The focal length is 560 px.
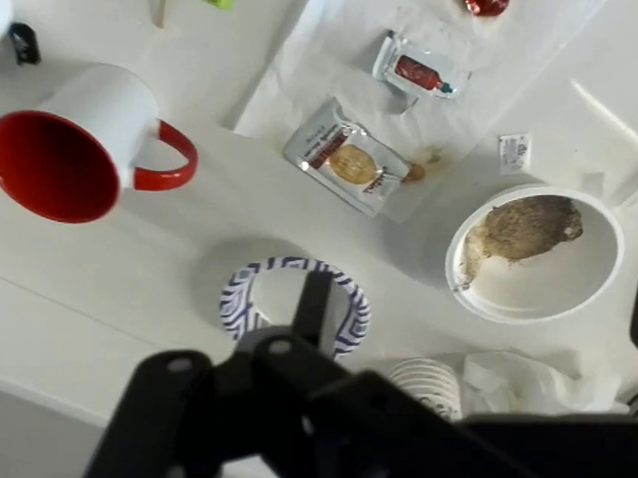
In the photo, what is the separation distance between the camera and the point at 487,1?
0.395 meters

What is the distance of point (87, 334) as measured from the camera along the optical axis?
2.203 ft

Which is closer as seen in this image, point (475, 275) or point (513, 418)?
point (513, 418)

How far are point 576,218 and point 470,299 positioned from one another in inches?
4.81

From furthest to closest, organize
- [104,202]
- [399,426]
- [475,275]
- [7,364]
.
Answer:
[7,364], [475,275], [104,202], [399,426]

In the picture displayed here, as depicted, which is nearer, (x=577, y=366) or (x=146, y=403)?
(x=146, y=403)

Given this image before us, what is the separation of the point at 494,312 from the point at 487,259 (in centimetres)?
5.3

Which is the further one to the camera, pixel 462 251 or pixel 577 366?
pixel 577 366

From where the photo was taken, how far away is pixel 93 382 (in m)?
0.728

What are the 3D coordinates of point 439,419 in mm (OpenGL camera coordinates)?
(19, -28, -86)

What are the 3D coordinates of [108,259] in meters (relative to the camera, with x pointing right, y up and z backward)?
(-0.213, -0.021, -0.598)

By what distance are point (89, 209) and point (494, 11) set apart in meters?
0.330

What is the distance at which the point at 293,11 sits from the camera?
0.423 meters

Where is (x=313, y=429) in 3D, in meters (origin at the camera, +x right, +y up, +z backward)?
(-0.001, -0.033, -0.098)

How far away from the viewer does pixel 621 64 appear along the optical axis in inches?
16.22

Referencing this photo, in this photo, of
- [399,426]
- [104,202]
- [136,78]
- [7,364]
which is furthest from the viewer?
[7,364]

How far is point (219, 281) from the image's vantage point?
600mm

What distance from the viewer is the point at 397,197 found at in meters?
0.508

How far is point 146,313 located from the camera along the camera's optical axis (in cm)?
64.3

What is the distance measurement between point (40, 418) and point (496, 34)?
71.5cm

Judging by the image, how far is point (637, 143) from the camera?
449mm

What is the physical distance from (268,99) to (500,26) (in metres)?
0.191

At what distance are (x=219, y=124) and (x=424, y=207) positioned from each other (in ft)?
0.648
